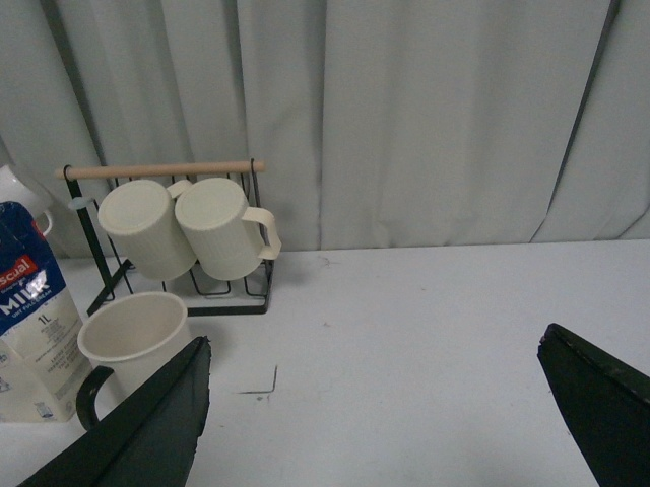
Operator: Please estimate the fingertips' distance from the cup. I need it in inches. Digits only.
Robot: 15.2
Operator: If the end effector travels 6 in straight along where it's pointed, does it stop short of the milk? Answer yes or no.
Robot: yes
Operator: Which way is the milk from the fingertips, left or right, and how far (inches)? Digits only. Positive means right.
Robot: -10.1
